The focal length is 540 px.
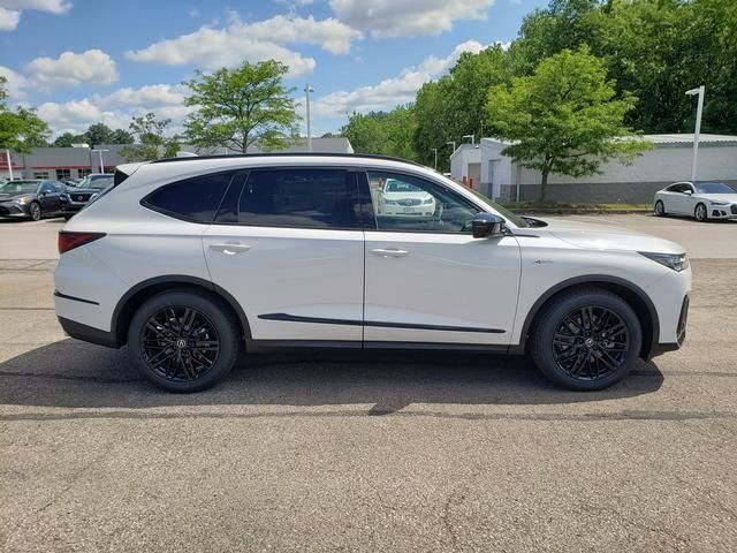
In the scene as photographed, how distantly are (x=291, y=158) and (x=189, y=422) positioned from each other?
2131 mm

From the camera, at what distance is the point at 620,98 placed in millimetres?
36844

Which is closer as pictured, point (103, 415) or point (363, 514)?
point (363, 514)

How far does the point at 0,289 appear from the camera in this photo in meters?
8.22

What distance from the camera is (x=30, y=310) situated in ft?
22.7

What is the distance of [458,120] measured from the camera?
195ft

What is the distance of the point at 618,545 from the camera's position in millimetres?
2514

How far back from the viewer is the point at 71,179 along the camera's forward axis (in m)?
67.0

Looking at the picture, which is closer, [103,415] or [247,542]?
[247,542]

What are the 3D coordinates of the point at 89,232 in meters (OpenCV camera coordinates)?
(-2.18, -0.35, 4.22)

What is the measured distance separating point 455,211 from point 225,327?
2.00 meters

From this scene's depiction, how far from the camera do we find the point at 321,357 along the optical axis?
16.7 ft

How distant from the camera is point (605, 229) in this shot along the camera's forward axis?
15.2 ft

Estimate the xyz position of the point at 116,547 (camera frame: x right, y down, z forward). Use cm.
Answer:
(-117, 126, 251)

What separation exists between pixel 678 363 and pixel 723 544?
2.72 metres

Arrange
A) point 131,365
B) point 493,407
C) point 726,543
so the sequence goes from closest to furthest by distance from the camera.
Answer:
point 726,543
point 493,407
point 131,365

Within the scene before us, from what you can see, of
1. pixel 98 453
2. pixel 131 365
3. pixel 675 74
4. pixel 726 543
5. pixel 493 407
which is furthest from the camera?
pixel 675 74

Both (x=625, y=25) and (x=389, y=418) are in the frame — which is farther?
(x=625, y=25)

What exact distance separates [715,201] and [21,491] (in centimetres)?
2036

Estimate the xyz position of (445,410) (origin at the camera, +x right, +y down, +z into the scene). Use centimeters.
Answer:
(56, 98, 393)

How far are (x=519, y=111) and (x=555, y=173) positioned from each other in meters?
3.66

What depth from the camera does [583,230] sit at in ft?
14.6

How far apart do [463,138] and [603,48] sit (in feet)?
71.5
